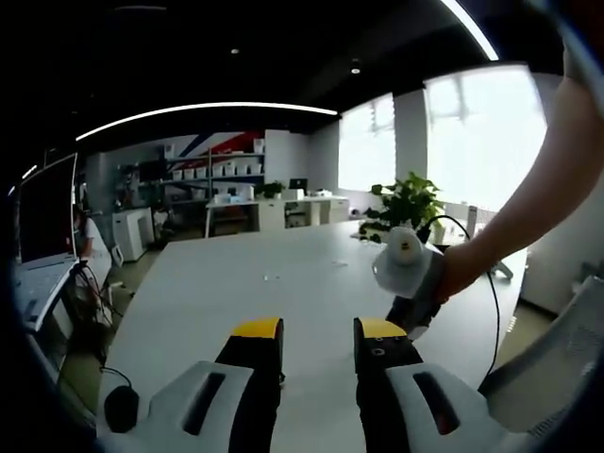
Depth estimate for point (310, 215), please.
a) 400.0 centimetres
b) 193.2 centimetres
a) 400.0 centimetres
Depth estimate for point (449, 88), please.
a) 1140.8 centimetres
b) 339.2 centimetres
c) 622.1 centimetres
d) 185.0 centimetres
d) 185.0 centimetres
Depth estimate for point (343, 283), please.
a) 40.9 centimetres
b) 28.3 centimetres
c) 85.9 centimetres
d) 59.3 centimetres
d) 59.3 centimetres
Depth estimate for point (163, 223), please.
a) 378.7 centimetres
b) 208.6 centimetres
a) 378.7 centimetres
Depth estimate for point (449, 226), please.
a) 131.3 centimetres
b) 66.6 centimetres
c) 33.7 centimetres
a) 131.3 centimetres
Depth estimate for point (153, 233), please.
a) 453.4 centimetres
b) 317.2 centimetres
b) 317.2 centimetres
